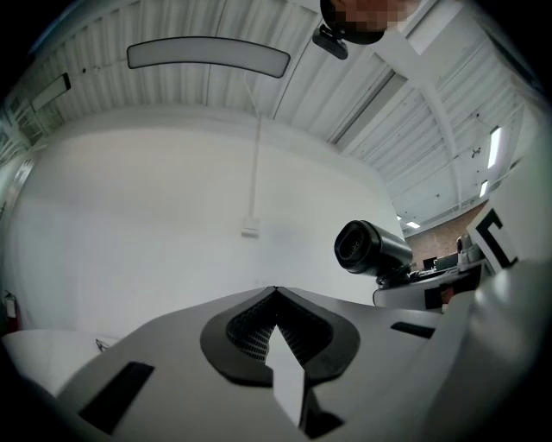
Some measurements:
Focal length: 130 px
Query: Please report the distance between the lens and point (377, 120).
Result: 815 millimetres.
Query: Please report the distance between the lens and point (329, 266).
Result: 712 millimetres.
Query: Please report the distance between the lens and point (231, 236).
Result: 588 millimetres.
